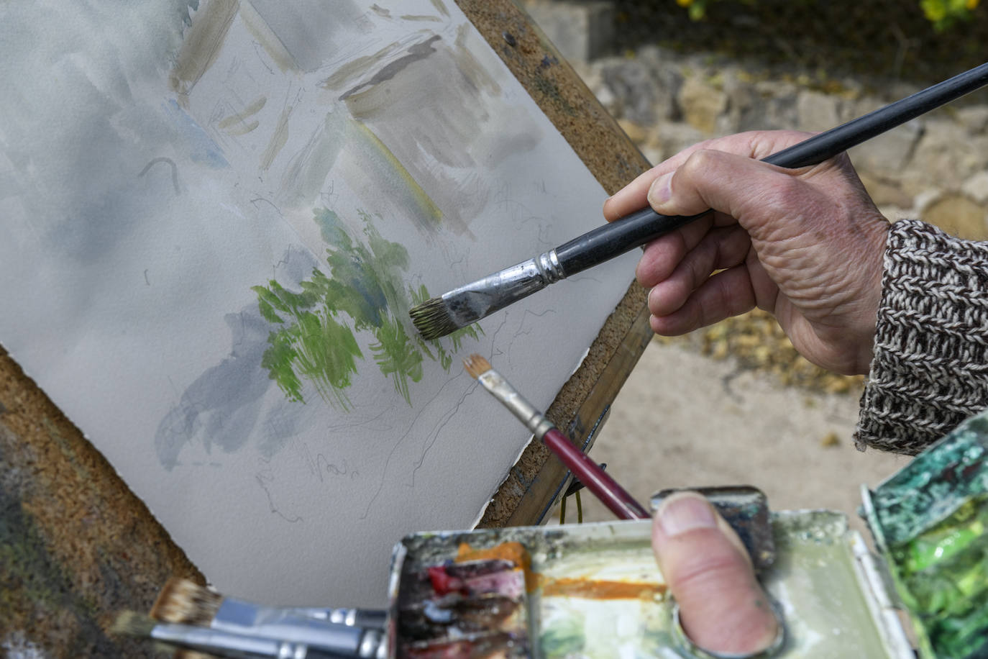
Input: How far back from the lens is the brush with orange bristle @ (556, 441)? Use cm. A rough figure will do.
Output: About 39 centimetres.
